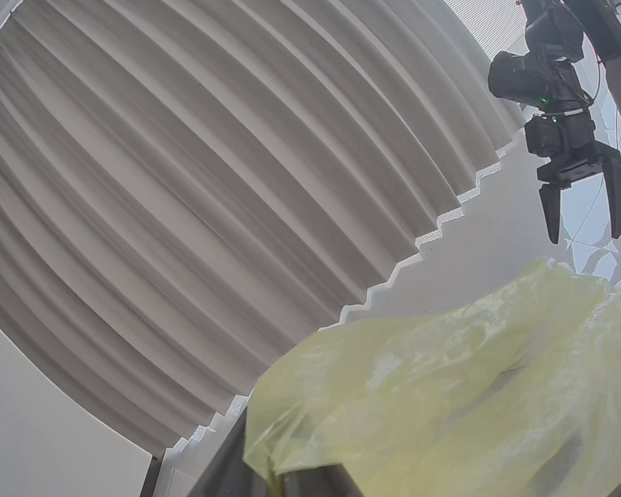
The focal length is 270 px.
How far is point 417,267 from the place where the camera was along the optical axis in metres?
1.372

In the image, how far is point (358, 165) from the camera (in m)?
1.319

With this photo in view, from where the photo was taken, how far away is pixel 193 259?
1.245 metres

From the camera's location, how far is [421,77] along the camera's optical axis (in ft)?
4.202

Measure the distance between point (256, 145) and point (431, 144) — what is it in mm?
926

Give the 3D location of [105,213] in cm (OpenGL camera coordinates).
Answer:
(-100.3, 19.0, -107.8)

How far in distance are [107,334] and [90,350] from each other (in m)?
0.210

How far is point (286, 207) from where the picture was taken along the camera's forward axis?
1302 mm

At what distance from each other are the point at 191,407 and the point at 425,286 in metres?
1.537

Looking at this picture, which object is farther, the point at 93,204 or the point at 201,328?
the point at 201,328

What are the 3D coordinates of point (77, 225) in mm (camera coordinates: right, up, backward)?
(-1223, 145, -1088)

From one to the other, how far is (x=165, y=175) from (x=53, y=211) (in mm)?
681

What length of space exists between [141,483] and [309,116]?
2450 millimetres

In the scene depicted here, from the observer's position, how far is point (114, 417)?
1.320 meters

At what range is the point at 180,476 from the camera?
118.3 centimetres

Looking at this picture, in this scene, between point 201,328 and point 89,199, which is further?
point 201,328

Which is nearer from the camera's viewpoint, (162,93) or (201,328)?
(162,93)

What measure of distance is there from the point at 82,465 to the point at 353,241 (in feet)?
6.863

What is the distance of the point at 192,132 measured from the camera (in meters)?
1.096

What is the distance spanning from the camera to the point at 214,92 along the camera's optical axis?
1.075m

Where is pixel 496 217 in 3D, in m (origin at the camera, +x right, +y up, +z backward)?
(0.911, 0.158, -1.191)
